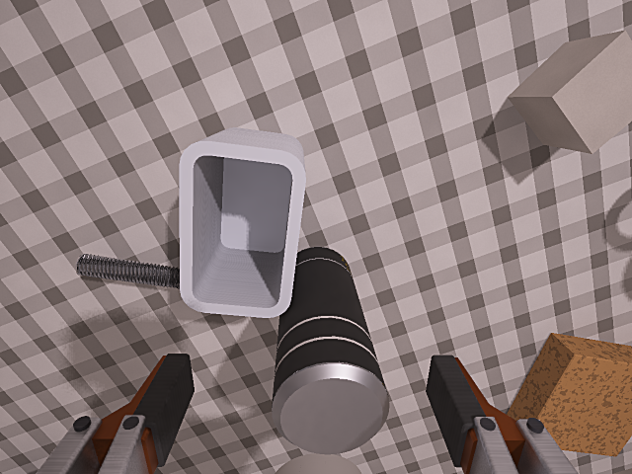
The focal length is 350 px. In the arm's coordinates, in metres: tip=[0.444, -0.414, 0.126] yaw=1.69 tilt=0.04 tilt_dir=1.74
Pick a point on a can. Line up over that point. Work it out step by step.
Can: pixel (326, 361)
Spot straight below the gripper: (305, 246)
Offset right in the picture ≈ 0.007 m
Offset up in the picture ≈ 0.002 m
Picture right, in the arm's axes = (cos(yaw), sin(yaw)) = (cos(1.69), sin(1.69)) = (-0.119, 0.993)
Picture up, in the arm's axes = (-sin(yaw), cos(yaw)) = (-0.993, -0.119)
Move = offset right * picture right + offset up * picture up = 0.007 * (-0.119, 0.993) + 0.002 * (-0.993, -0.119) = (-0.003, 0.007) m
Target = tip + move = (0.444, -0.414) + (-0.003, 0.007) = (0.441, -0.407) m
Length of the move = sqrt((-0.003)^2 + 0.007^2) = 0.008 m
Lined up before the move (within 0.02 m)? 0.008 < 0.02, so yes
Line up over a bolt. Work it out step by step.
Bolt: pixel (127, 271)
Spot straight below the gripper: (305, 246)
Offset right in the picture ≈ -0.124 m
Offset up in the picture ≈ -0.008 m
Picture right, in the arm's axes = (cos(yaw), sin(yaw)) = (cos(1.69), sin(1.69)) = (-0.119, 0.993)
Picture up, in the arm's axes = (-sin(yaw), cos(yaw)) = (-0.993, -0.119)
Move = offset right * picture right + offset up * picture up = -0.124 * (-0.119, 0.993) + (-0.008) * (-0.993, -0.119) = (0.023, -0.122) m
Target = tip + move = (0.444, -0.414) + (0.023, -0.122) = (0.467, -0.536) m
Length of the move = sqrt(0.023^2 + (-0.122)^2) = 0.124 m
Lined up before the move (within 0.02 m)? 0.124 >= 0.02, so no
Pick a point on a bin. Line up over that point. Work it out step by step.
Bin: pixel (240, 221)
Spot straight below the gripper: (305, 246)
Offset right in the picture ≈ -0.047 m
Offset up in the picture ≈ 0.022 m
Picture right, in the arm's axes = (cos(yaw), sin(yaw)) = (cos(1.69), sin(1.69)) = (-0.119, 0.993)
Picture up, in the arm's axes = (-sin(yaw), cos(yaw)) = (-0.993, -0.119)
Move = offset right * picture right + offset up * picture up = -0.047 * (-0.119, 0.993) + 0.022 * (-0.993, -0.119) = (-0.016, -0.049) m
Target = tip + move = (0.444, -0.414) + (-0.016, -0.049) = (0.428, -0.463) m
Length of the move = sqrt((-0.016)^2 + (-0.049)^2) = 0.052 m
Lined up before the move (within 0.02 m)? 0.052 >= 0.02, so no
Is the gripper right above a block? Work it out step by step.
Block: pixel (580, 93)
Spot straight below the gripper: (305, 246)
Offset right in the picture ≈ 0.151 m
Offset up in the picture ≈ 0.110 m
Picture right, in the arm's axes = (cos(yaw), sin(yaw)) = (cos(1.69), sin(1.69)) = (-0.119, 0.993)
Picture up, in the arm's axes = (-sin(yaw), cos(yaw)) = (-0.993, -0.119)
Move = offset right * picture right + offset up * picture up = 0.151 * (-0.119, 0.993) + 0.110 * (-0.993, -0.119) = (-0.127, 0.137) m
Target = tip + move = (0.444, -0.414) + (-0.127, 0.137) = (0.317, -0.277) m
Length of the move = sqrt((-0.127)^2 + 0.137^2) = 0.187 m
Lined up (within 0.02 m)? 0.187 >= 0.02, so no
